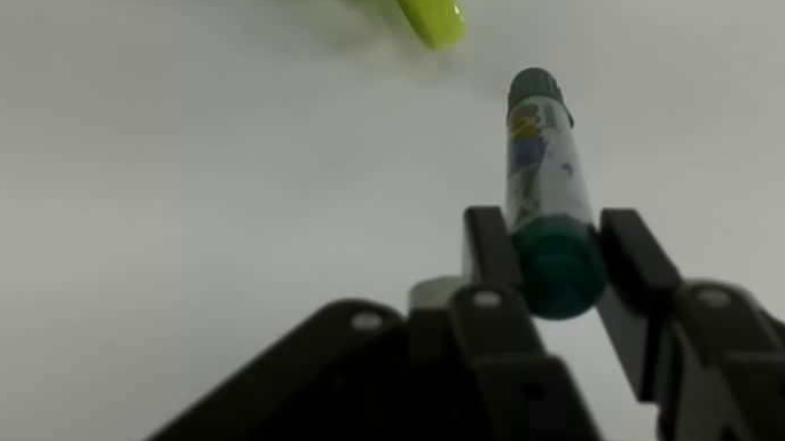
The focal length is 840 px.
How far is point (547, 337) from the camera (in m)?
0.419
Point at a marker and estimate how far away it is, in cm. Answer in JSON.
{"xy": [546, 206], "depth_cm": 16.6}
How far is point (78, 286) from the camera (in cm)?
40.9
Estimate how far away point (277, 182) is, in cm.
40.6
